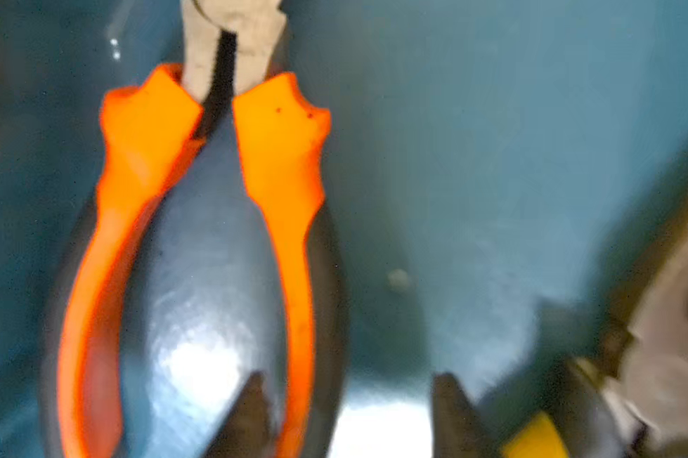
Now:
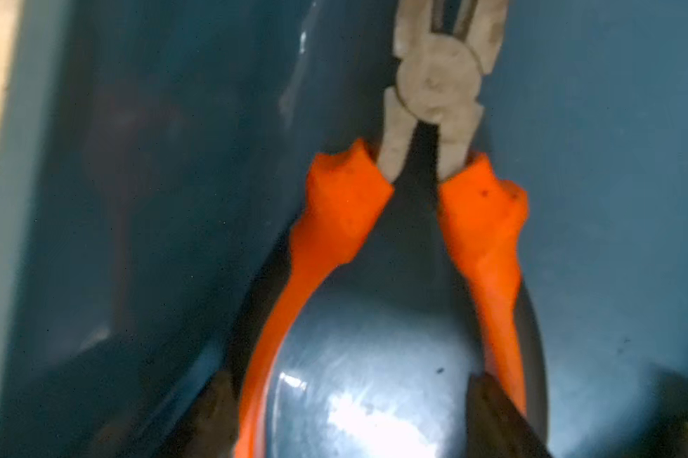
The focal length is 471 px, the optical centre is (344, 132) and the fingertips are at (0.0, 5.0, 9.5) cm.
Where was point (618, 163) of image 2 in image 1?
[488, 84]
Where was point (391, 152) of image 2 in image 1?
[195, 68]
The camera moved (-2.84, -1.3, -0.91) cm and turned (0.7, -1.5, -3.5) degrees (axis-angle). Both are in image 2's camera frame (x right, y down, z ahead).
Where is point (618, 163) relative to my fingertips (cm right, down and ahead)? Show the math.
In image 1: (488, 84)
Lens distortion: small
Corrected for the turn = (488, 84) rotated by (-0.7, 1.5, 3.5) degrees = (504, 99)
Disparity in x = 504 - 618 = -114 px
Pixels from centre = 504 - 344 = 160 px
Depth = (focal length × move right - pixels from centre × move ahead) / disparity = (471 × (-2.84) - 160 × (-0.91)) / (-114) = (-1337.64 - (-145.6)) / (-114) = -1192.04 / (-114) = 10.5 cm
Right of the camera = (x - centre x) × depth / focal length = (618 - 344) × 10.5 / 471 = 6.1 cm
Down from the camera = (y - centre y) × depth / focal length = (163 - 132) × 10.5 / 471 = 0.7 cm
Offset = (right, down, depth) - fingertips = (6.1, 0.7, 10.5) - (0.0, 5.0, 9.5) = (6.1, -4.3, 1.0) cm
Would closing now pinch that exact spot? no
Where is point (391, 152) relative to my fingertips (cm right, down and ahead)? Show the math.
In image 1: (195, 68)
Lens distortion: small
Corrected for the turn = (195, 68) rotated by (-0.7, 1.5, 3.5) degrees = (213, 66)
Disparity in x = 213 - 391 = -178 px
Pixels from centre = 213 - 344 = -131 px
Depth = (focal length × move right - pixels from centre × move ahead) / disparity = (471 × (-2.84) - (-131) × (-0.91)) / (-178) = (-1337.64 - 119.21) / (-178) = -1456.85 / (-178) = 8.2 cm
Right of the camera = (x - centre x) × depth / focal length = (391 - 344) × 8.2 / 471 = 0.8 cm
Down from the camera = (y - centre y) × depth / focal length = (152 - 132) × 8.2 / 471 = 0.3 cm
Offset = (right, down, depth) - fingertips = (0.8, 0.3, 8.2) - (0.0, 5.0, 9.5) = (0.8, -4.7, -1.3) cm
Would closing now pinch that exact spot? no
